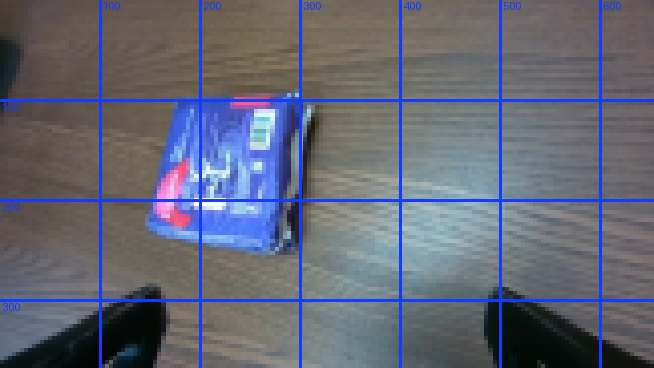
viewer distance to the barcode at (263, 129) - 26.4cm
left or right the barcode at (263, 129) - left
